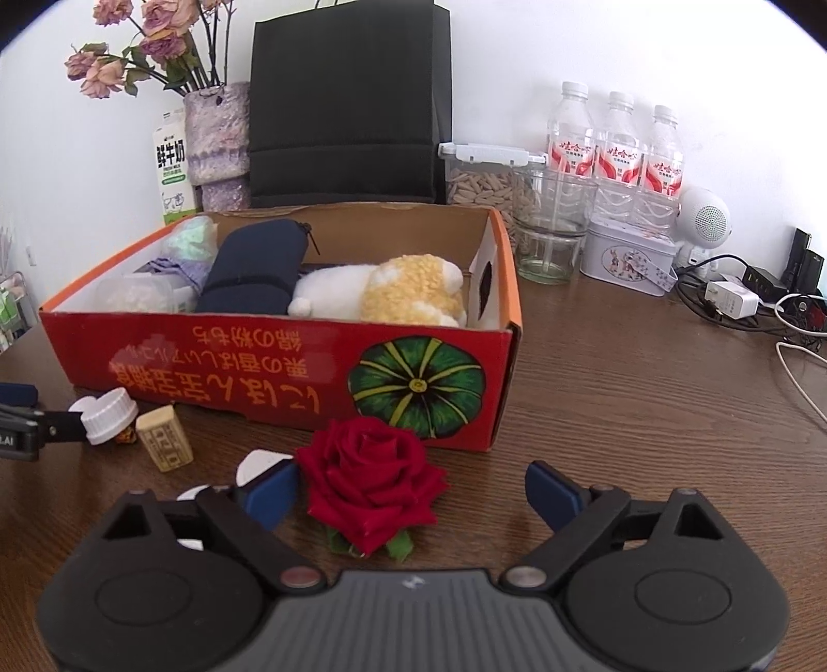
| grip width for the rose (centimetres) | 4.5 |
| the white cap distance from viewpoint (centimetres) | 17.2 |
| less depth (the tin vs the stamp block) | stamp block |
